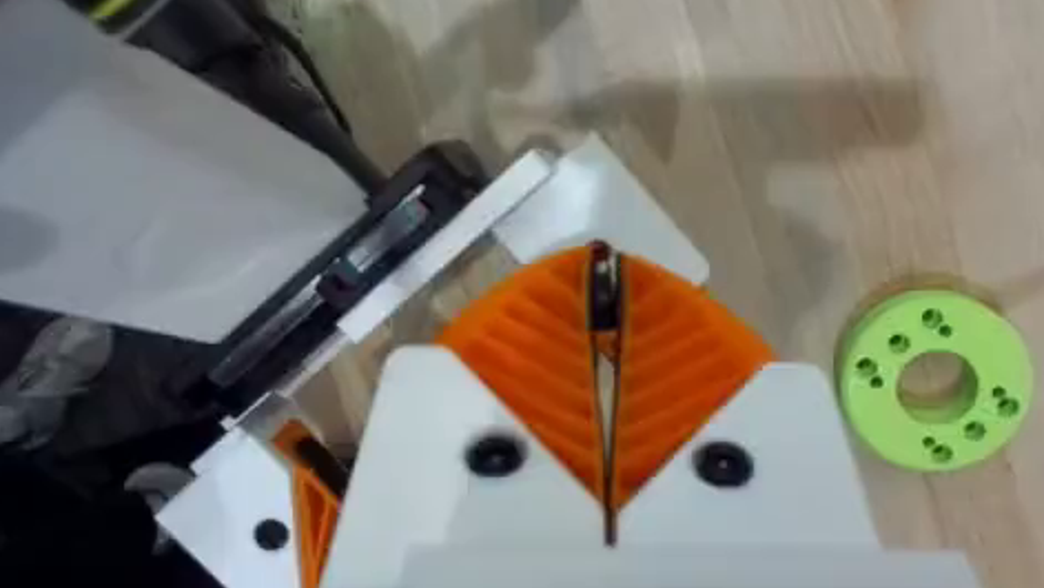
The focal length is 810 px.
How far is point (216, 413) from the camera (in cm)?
23.0
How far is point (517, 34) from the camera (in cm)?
39.2
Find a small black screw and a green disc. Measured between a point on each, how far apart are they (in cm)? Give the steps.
Small black screw: pixel (721, 458), depth ≈ 12.3 cm
Green disc: pixel (936, 433), depth ≈ 39.2 cm
Offset in the image plane ≈ 15.8 cm
Depth offset = 39.2 − 12.3 = 26.9 cm
Straight-line distance = √(offset in the image plane² + depth offset²) = √(15.8² + 26.9²) = 31.2 cm
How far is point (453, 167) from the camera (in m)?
0.210
